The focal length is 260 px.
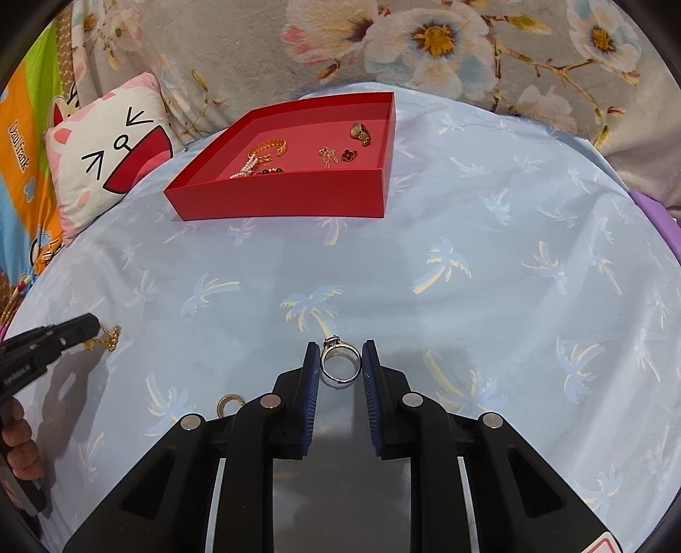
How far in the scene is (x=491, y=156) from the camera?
0.26 m

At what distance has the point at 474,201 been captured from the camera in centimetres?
21.8

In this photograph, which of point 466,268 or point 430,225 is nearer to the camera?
point 466,268

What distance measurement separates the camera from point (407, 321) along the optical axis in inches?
5.85

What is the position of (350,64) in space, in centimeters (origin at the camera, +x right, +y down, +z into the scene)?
(1.4, -38.5, 33.8)

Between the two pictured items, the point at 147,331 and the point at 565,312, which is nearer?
the point at 565,312

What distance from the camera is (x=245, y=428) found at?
0.06m

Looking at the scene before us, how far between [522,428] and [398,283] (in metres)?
0.12

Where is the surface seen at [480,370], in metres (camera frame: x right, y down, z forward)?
(0.073, 0.045, 0.121)

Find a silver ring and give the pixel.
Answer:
(339, 362)

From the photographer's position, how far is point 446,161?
27.0 cm

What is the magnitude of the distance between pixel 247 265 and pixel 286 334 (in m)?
0.08

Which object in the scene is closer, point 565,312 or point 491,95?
point 565,312

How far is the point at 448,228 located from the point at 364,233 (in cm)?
6.9

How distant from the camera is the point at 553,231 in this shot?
0.18 meters

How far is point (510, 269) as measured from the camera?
16.3cm

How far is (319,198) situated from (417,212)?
85 mm

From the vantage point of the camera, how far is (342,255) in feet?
0.63
